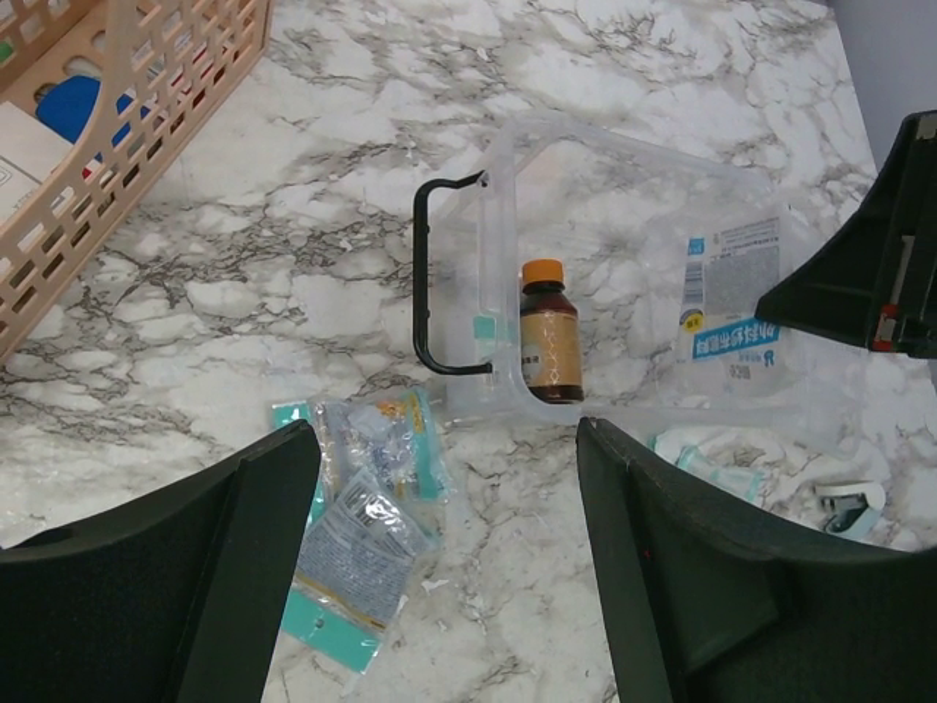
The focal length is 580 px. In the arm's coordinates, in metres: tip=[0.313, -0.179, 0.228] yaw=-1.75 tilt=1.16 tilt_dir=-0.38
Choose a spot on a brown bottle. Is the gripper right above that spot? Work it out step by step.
Brown bottle: pixel (551, 365)
Spot straight below the gripper: (309, 469)
Gap right in the image ≈ 0.141 m
Gap up in the image ≈ 0.066 m
Image right, in the arm's axes = (cos(yaw), sin(yaw)) = (cos(-1.75), sin(-1.75)) = (-0.178, -0.984)
Image up, in the arm's axes = (-sin(yaw), cos(yaw)) = (0.984, -0.178)
Move = gap right × image right + gap up × image up = 0.141 × (-0.178, -0.984) + 0.066 × (0.984, -0.178) = (0.040, -0.150) m
Goal = tip + move = (0.313, -0.179) + (0.040, -0.150) = (0.353, -0.329) m
Distance to move = √(0.040² + (-0.150)²) = 0.155 m
Lined up (within 0.02 m)? 0.155 ≥ 0.02, so no
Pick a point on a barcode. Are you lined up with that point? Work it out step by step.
Barcode: pixel (694, 270)
Spot straight below the gripper: (309, 469)
Gap right in the image ≈ 0.221 m
Gap up in the image ≈ 0.126 m
Image right, in the arm's axes = (cos(yaw), sin(yaw)) = (cos(-1.75), sin(-1.75)) = (-0.178, -0.984)
Image up, in the arm's axes = (-sin(yaw), cos(yaw)) = (0.984, -0.178)
Move = gap right × image right + gap up × image up = 0.221 × (-0.178, -0.984) + 0.126 × (0.984, -0.178) = (0.085, -0.240) m
Goal = tip + move = (0.313, -0.179) + (0.085, -0.240) = (0.398, -0.419) m
Distance to move = √(0.085² + (-0.240)²) = 0.255 m
Lined up (within 0.02 m)? 0.255 ≥ 0.02, so no
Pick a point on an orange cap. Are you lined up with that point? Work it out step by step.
Orange cap: pixel (542, 270)
Spot straight below the gripper: (309, 469)
Gap right in the image ≈ 0.140 m
Gap up in the image ≈ 0.134 m
Image right, in the arm's axes = (cos(yaw), sin(yaw)) = (cos(-1.75), sin(-1.75)) = (-0.178, -0.984)
Image up, in the arm's axes = (-sin(yaw), cos(yaw)) = (0.984, -0.178)
Move = gap right × image right + gap up × image up = 0.140 × (-0.178, -0.984) + 0.134 × (0.984, -0.178) = (0.107, -0.162) m
Goal = tip + move = (0.313, -0.179) + (0.107, -0.162) = (0.420, -0.341) m
Distance to move = √(0.107² + (-0.162)²) = 0.194 m
Lined up (within 0.02 m)? 0.194 ≥ 0.02, so no
